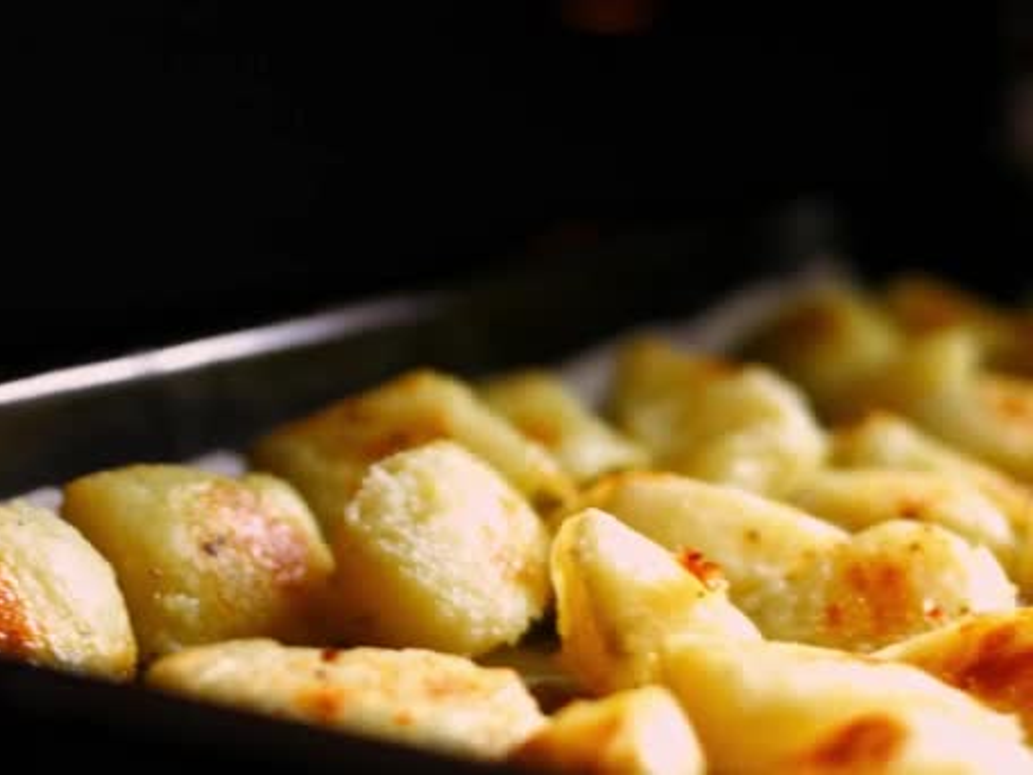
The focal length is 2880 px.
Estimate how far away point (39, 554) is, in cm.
47.3
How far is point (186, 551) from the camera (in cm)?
49.3
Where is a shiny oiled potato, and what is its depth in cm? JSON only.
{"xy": [814, 560], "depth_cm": 51.4}
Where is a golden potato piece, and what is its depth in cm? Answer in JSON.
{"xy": [361, 694], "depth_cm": 42.6}
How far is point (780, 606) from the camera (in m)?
0.509
